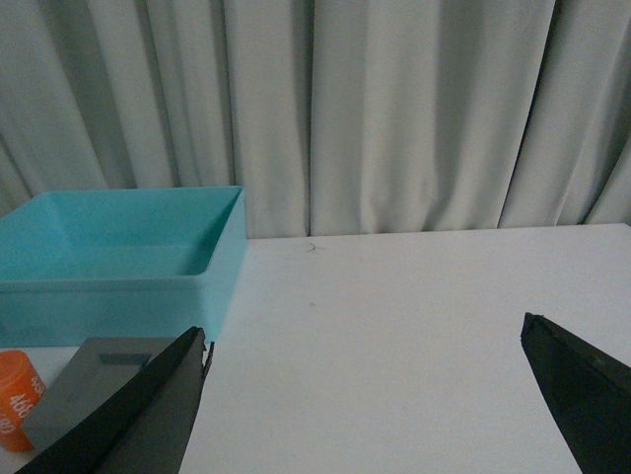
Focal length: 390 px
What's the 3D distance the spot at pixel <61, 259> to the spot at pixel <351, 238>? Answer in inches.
Best guess: 18.3 inches.
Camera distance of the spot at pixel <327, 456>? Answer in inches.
It's about 13.5 inches away.
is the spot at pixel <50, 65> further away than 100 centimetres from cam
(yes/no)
no
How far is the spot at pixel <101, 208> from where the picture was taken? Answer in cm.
Somewhere near 60.8 centimetres.
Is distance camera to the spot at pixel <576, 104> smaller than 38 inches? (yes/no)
yes
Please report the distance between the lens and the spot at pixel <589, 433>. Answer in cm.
Close to 8.0 centimetres.
